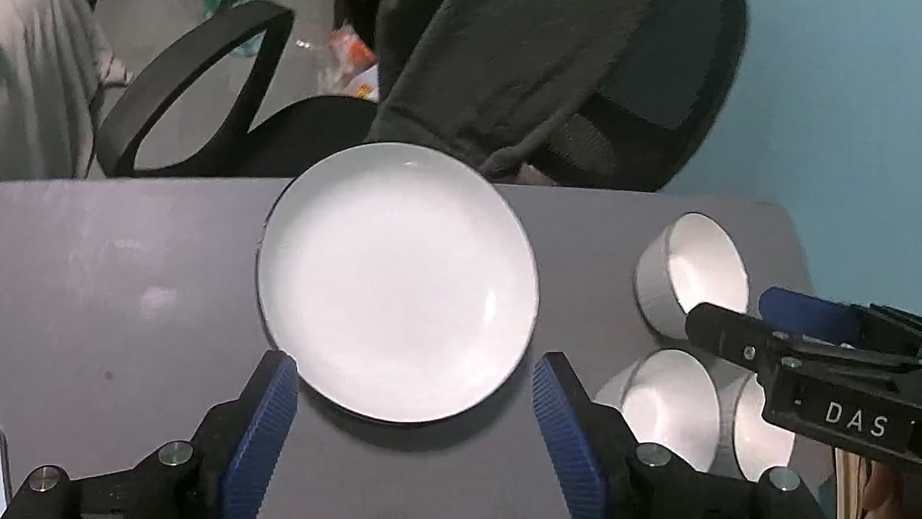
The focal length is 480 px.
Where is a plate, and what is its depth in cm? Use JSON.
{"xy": [395, 270], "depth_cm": 32.2}
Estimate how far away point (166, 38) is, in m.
1.123
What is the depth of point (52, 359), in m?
0.239
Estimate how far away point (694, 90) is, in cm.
41.8
